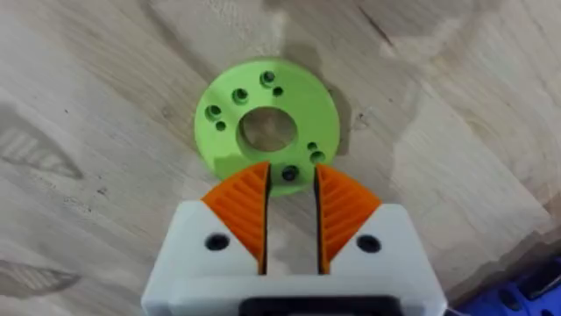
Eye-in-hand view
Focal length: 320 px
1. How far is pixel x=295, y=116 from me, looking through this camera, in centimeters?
Estimated at 18.8 cm.
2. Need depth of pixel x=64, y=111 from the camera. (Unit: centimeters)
It's roughly 20.8 cm from the lens.
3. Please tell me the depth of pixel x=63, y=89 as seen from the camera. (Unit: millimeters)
Roughly 202 mm from the viewpoint.
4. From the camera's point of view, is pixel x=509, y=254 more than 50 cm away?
No
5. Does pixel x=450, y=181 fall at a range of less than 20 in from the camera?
Yes
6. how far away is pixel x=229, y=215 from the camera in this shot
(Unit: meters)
0.158 m or so.
